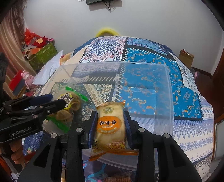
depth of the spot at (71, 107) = 16.3 centimetres
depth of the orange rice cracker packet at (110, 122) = 9.7 centimetres
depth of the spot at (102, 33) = 97.1 centimetres
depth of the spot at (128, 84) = 20.7 centimetres
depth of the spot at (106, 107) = 11.4 centimetres
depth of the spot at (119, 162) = 12.0 centimetres
